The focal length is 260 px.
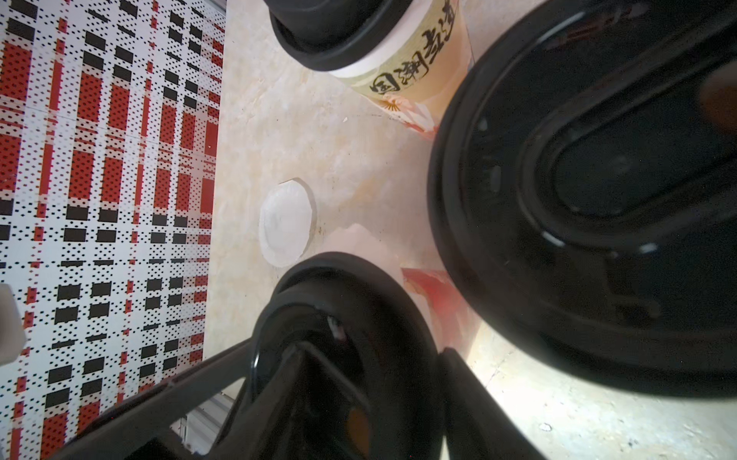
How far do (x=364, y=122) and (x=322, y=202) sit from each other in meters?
0.107

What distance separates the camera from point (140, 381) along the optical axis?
45.0 cm

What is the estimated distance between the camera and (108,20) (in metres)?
0.426

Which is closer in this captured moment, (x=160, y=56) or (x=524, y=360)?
(x=524, y=360)

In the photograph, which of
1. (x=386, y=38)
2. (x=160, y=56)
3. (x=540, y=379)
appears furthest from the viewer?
(x=160, y=56)

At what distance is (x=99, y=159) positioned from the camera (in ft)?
1.353

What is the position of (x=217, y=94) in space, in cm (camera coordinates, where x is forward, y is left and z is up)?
(56.2, 33.6, 26.8)

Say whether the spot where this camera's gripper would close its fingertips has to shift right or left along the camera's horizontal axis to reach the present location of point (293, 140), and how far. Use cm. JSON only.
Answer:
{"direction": "left", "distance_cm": 11.4}

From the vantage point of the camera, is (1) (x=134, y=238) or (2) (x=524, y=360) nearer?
(2) (x=524, y=360)

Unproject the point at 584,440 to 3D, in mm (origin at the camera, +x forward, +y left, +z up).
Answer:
(187, -155, -146)

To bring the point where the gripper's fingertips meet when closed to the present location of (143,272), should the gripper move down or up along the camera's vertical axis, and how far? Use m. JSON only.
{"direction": "down", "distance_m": 0.026}

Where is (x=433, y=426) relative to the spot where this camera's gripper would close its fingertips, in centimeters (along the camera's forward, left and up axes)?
(-1.6, -1.9, -0.7)

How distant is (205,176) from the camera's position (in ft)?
1.779

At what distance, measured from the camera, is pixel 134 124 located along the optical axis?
0.449 m

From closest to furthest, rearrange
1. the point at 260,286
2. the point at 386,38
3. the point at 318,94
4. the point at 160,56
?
1. the point at 386,38
2. the point at 318,94
3. the point at 260,286
4. the point at 160,56

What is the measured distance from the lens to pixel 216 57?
22.04 inches

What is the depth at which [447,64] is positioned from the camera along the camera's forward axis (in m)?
0.147

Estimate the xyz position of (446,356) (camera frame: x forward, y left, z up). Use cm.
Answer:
(8.9, -2.6, -4.2)

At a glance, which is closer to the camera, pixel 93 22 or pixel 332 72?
pixel 332 72

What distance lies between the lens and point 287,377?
0.081 m

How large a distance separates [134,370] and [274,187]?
0.392m

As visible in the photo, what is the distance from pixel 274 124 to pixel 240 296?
262mm

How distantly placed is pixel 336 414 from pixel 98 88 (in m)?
0.602

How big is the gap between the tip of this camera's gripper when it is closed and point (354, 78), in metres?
0.130

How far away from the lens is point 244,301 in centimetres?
41.1

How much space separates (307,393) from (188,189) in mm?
560

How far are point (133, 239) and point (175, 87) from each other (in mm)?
282
